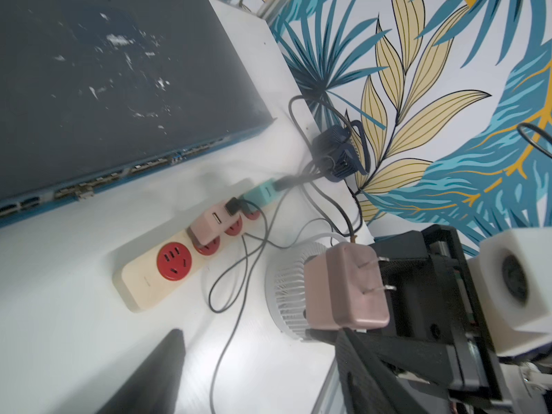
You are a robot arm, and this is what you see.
Looking through the camera, the end socket at (174,265) is about 23.0 cm away.
Comparing the teal adapter at (262,191) and the surface at (362,150), the smaller distance from the camera belongs to the teal adapter at (262,191).
The strip at (143,287) sits 20.4 cm from the camera.
Looking through the camera, the table at (18,322) is about 16.1 cm away.
Looking through the camera, the surface at (391,34) is about 57.1 cm away.
Between the surface at (411,225) and the pink adapter at (211,227), the one that comes first in depth is the pink adapter at (211,227).
